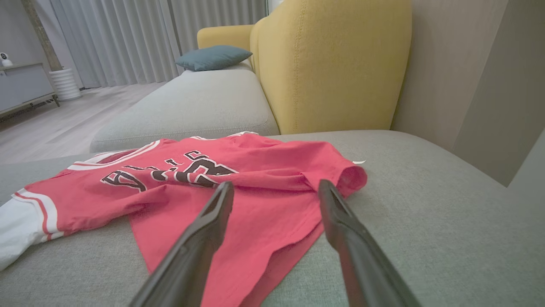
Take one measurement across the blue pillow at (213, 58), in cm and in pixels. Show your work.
Physical size ≈ 56.2 cm
Edge pixels: (179, 65), (248, 51)
Apparent size = √((248 - 179)² + (65 - 51)²) = 70 px
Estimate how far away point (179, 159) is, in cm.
33.3
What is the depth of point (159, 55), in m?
3.16
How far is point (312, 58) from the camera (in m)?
0.47
